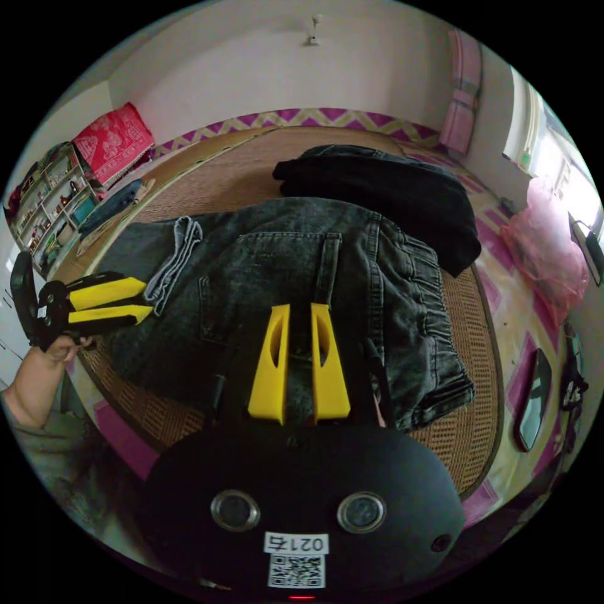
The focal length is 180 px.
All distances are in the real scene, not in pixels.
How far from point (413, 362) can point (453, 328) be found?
116 millimetres

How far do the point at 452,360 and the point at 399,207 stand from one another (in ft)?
0.746

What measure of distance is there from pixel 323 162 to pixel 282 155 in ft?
1.474

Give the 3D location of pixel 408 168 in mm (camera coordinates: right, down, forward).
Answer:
(180, -234, 221)

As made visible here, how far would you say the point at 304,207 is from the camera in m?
0.231

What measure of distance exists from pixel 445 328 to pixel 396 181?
0.779 feet

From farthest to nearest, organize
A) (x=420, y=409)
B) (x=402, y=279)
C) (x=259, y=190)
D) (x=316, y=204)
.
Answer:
(x=259, y=190) → (x=316, y=204) → (x=402, y=279) → (x=420, y=409)

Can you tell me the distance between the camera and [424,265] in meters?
0.191

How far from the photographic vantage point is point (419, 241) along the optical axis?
20.7cm

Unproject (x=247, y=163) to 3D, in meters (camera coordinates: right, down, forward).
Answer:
(-0.210, -0.526, 0.522)

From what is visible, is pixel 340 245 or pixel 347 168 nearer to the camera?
pixel 340 245

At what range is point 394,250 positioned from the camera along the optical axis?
190mm

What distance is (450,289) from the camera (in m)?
0.221

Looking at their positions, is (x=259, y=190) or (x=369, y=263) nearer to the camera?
(x=369, y=263)

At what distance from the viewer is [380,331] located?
15.7cm

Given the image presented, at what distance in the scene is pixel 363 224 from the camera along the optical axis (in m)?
0.209

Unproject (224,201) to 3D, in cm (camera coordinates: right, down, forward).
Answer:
(-19.9, -25.9, 37.5)

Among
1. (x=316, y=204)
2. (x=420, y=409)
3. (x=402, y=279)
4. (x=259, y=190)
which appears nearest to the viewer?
(x=420, y=409)

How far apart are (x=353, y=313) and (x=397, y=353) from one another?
0.056 m

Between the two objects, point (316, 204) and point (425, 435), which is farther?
point (316, 204)

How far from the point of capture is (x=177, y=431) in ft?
0.469

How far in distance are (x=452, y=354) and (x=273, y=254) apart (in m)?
0.229

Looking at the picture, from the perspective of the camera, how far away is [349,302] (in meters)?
0.172
